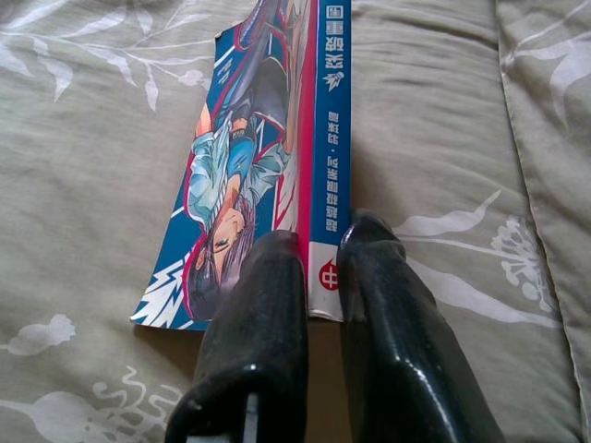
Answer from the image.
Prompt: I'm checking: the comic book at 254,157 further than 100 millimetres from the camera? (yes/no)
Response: yes

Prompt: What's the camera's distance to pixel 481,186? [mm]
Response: roughly 237 millimetres

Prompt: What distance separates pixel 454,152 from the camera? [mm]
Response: roughly 245 millimetres

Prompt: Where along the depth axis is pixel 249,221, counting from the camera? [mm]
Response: roughly 158 millimetres

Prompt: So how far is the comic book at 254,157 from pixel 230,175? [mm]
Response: roughly 19 millimetres

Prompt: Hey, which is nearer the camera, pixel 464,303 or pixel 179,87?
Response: pixel 464,303

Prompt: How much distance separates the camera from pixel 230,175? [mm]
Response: roughly 187 millimetres

